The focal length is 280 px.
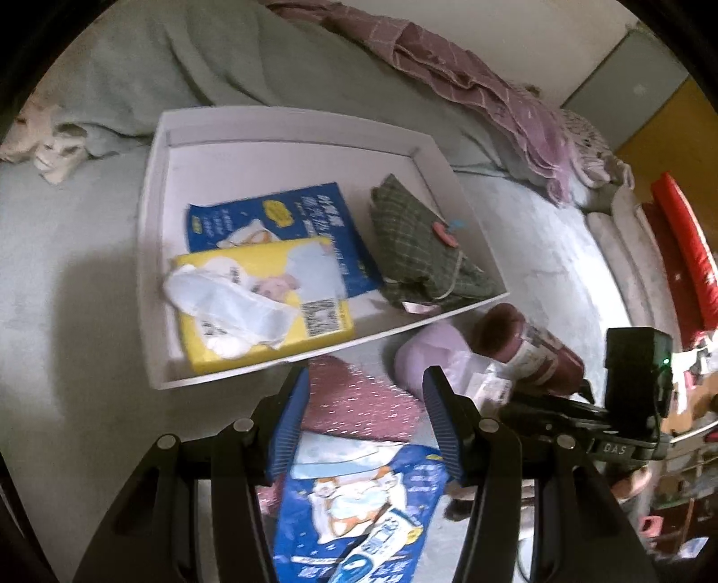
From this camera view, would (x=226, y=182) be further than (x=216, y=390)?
Yes

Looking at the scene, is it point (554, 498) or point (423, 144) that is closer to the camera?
point (554, 498)

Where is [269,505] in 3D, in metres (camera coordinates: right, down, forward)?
(-0.051, 0.109, 0.111)

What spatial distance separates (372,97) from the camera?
0.221 metres

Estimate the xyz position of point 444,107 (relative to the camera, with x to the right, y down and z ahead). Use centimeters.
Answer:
(9.4, -22.6, 25.4)

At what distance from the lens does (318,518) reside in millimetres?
112

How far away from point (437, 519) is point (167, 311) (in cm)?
22.8

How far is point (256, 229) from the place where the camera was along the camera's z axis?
0.574 ft

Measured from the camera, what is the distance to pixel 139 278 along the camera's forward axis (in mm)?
102

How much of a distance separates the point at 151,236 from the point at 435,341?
0.196 metres

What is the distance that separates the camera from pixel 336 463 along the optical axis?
4.82 inches

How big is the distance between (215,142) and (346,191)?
0.126 metres

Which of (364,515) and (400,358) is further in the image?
(400,358)

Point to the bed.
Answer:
(67, 314)

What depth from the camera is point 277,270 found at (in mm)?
151

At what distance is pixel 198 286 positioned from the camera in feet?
0.406

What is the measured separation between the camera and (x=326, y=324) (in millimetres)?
159

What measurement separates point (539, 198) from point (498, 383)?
0.506 meters
